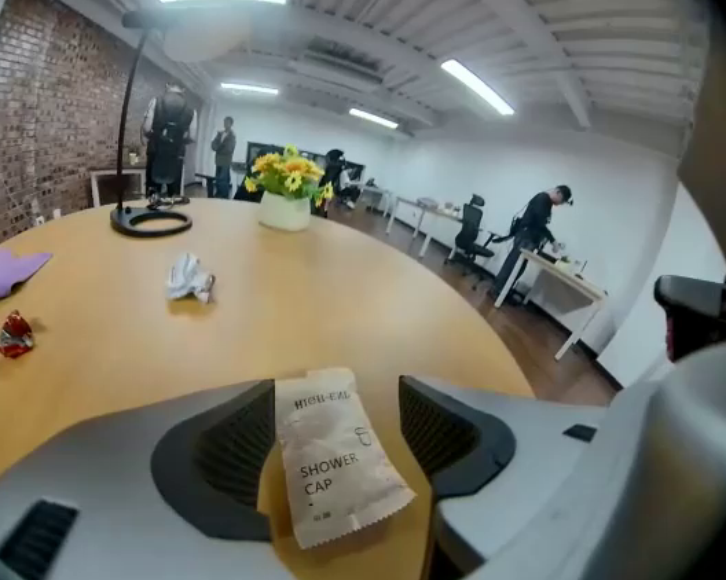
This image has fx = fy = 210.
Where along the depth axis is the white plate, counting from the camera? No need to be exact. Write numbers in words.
not visible
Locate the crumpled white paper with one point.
[191, 279]
